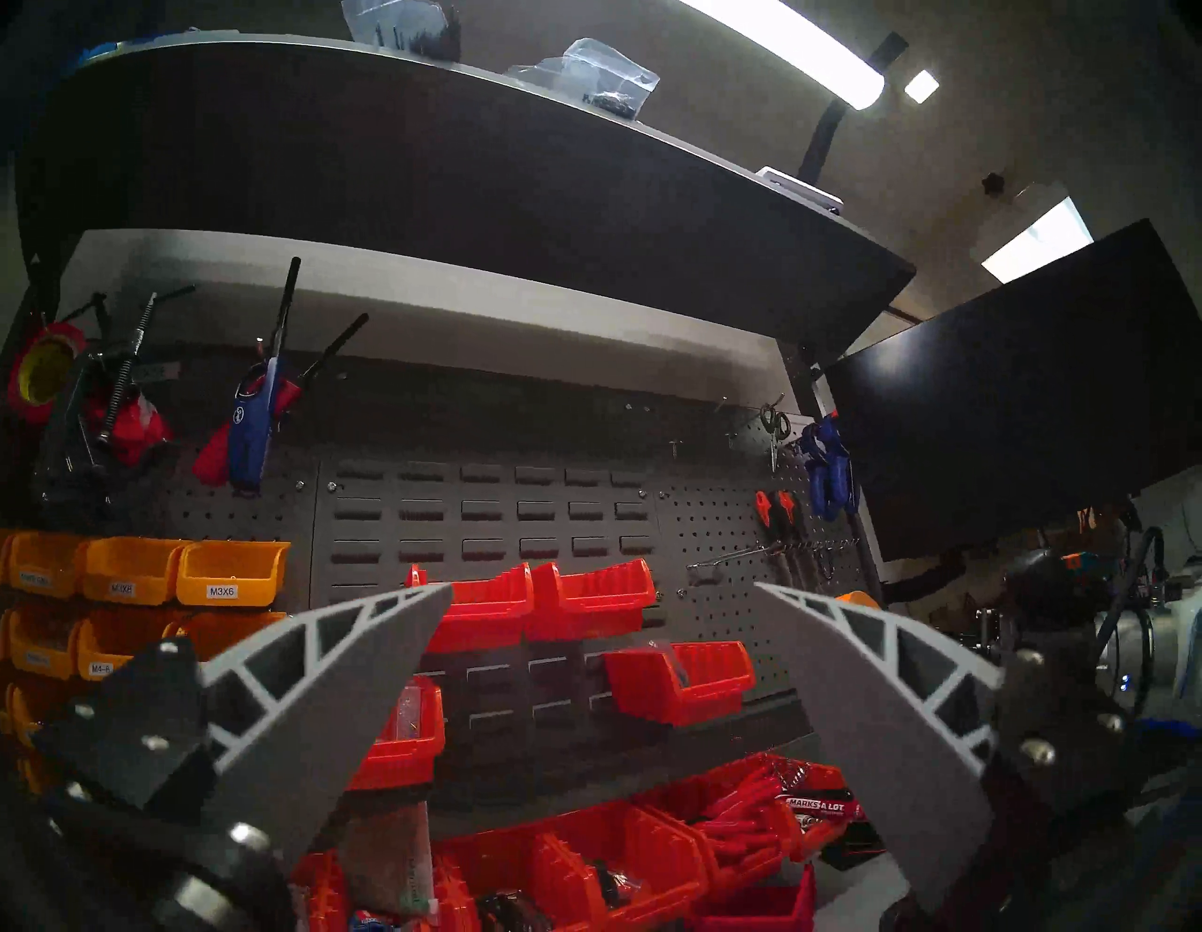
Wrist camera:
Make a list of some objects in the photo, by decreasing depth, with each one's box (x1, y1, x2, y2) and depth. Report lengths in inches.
blue pliers: [796, 415, 859, 521], 31.3 in
scissors: [759, 400, 791, 475], 29.2 in
red plastic bin: [633, 755, 802, 902], 19.8 in
red plastic bin: [604, 642, 755, 726], 19.1 in
clear plastic bag: [507, 38, 659, 119], 18.5 in
red plastic bin: [542, 801, 708, 930], 17.3 in
red plastic bin: [525, 559, 655, 641], 17.3 in
orange plastic bin: [176, 540, 291, 607], 15.9 in
red plastic bin: [432, 820, 606, 932], 15.9 in
red plastic bin: [408, 563, 534, 653], 15.3 in
orange plastic bin: [169, 612, 286, 662], 15.0 in
red plastic bin: [348, 676, 446, 790], 12.3 in

